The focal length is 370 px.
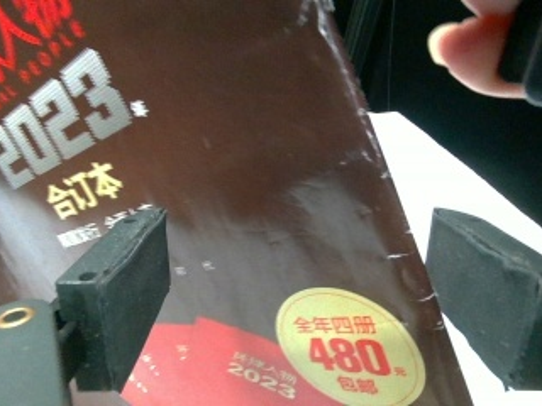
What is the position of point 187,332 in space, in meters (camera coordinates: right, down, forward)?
(-0.033, 0.051, 0.145)

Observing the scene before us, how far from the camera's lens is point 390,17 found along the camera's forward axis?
1340 millimetres

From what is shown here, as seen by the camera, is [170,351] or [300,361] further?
[170,351]

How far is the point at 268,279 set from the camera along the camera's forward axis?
11.7 centimetres

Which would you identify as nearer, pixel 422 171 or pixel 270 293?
pixel 270 293

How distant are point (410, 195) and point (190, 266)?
391mm

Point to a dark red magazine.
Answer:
(188,170)

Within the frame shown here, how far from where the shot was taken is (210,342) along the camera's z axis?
0.465 ft

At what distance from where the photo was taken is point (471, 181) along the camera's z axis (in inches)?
19.68

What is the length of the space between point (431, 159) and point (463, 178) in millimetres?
50

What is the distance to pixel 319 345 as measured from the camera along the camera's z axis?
0.392 ft

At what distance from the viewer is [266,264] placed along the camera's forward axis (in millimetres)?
115

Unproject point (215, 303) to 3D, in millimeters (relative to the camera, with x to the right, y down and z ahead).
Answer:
(-20, 36, 131)

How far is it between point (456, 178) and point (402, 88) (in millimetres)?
977

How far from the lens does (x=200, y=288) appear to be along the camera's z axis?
13.1cm

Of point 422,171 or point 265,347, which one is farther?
point 422,171

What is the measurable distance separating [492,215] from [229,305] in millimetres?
432

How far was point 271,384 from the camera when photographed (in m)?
0.14
